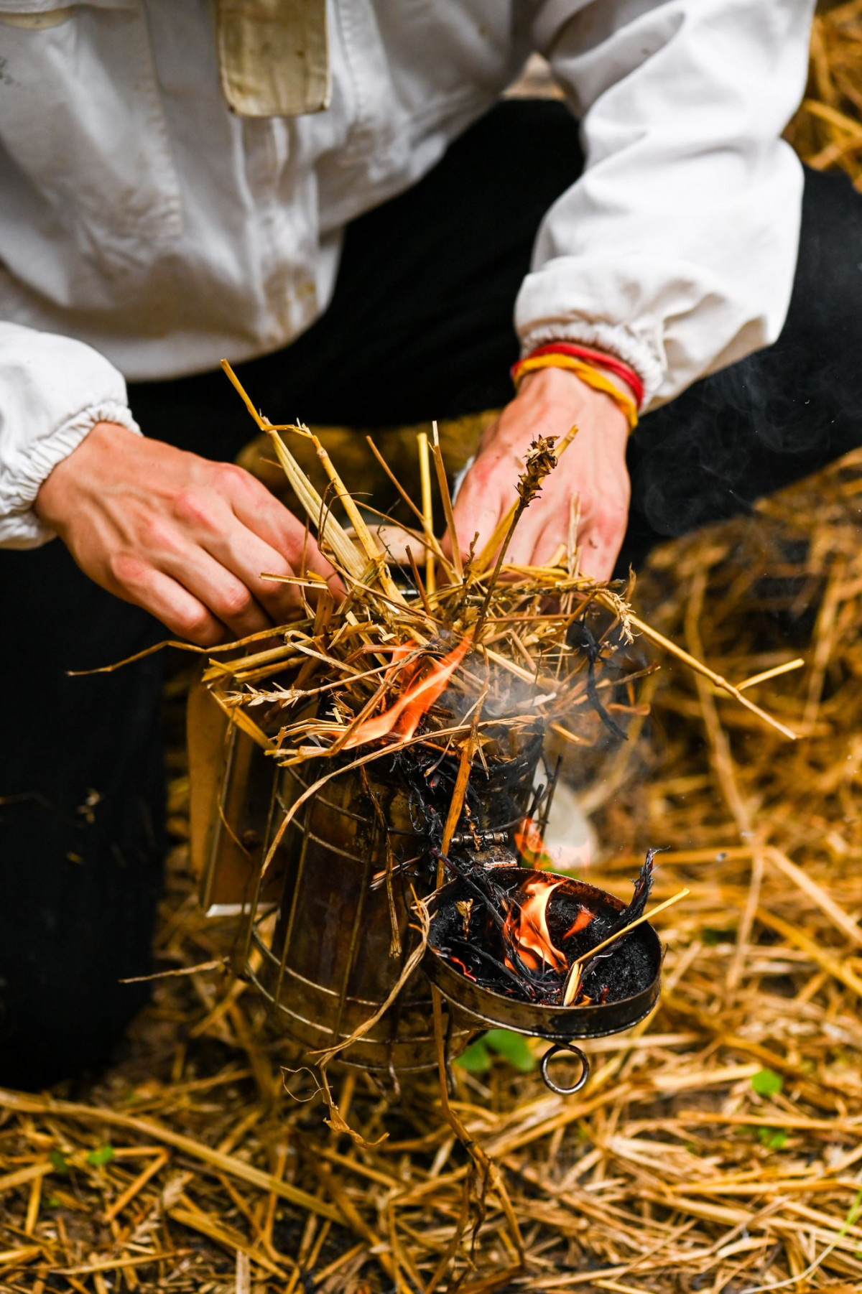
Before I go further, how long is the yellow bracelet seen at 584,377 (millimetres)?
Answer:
67
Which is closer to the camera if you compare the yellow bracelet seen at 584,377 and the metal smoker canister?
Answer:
metal smoker canister
